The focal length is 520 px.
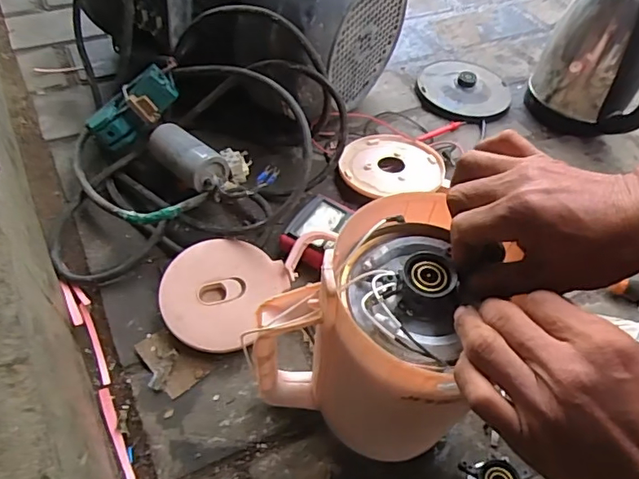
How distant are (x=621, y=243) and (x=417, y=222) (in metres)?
0.149

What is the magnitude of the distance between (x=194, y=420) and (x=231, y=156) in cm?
32.9

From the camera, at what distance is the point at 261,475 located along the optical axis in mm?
464

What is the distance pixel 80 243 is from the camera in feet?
2.024

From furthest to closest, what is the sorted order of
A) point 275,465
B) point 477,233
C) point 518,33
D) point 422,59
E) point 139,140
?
1. point 518,33
2. point 422,59
3. point 139,140
4. point 275,465
5. point 477,233

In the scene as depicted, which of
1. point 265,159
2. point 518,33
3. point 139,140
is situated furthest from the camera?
point 518,33

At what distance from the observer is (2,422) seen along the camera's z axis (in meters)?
0.301

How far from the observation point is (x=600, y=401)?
250mm

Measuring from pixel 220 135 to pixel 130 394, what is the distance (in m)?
0.394

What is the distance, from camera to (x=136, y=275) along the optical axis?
592mm

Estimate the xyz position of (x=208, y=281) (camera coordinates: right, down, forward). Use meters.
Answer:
(-0.119, 0.045, 0.555)

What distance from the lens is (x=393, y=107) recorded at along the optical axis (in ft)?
2.699

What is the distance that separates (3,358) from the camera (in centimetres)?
33.0

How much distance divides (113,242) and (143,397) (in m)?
0.208

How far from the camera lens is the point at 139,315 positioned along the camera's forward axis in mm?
556

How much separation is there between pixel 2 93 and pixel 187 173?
0.404 meters

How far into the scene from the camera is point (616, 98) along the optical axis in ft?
2.522

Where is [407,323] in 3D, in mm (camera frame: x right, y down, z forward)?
(62, 59, 362)

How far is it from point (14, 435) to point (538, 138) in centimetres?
77.6

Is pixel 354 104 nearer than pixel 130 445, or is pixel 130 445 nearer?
pixel 130 445

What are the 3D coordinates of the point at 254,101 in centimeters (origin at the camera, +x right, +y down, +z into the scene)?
(-9.2, -19.7, 73.8)

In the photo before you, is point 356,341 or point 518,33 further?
point 518,33

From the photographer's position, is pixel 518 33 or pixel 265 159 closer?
pixel 265 159
